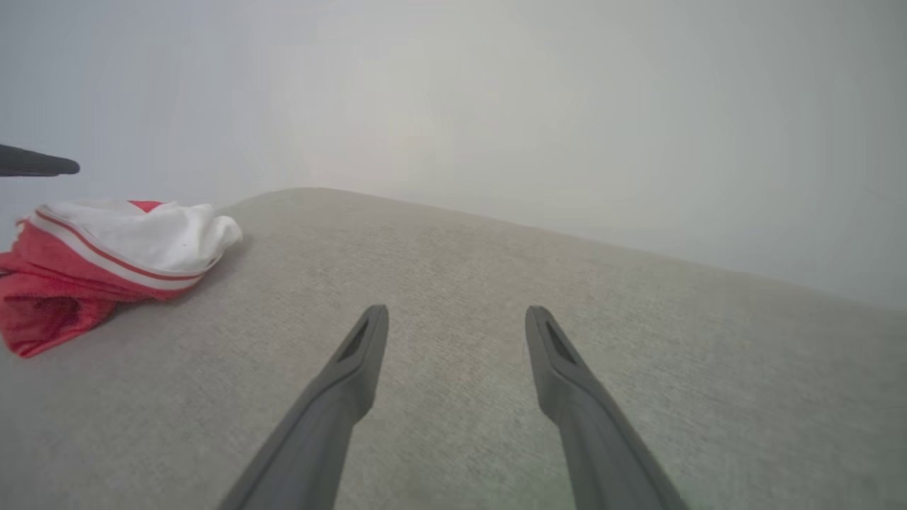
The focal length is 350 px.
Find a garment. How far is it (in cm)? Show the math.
Pixel: (106, 262)
Endpoints: (87, 201), (129, 303)
Size in the image = √((129 - 87)² + (303 - 201)²) = 110 px
Actual size ≈ 7.9 cm
Depth = focal length × actual size / size in the image = 350 × 7.9 / 110 = 25.1 cm
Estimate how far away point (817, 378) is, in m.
0.17
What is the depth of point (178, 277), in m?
0.26
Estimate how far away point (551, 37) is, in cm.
38.4
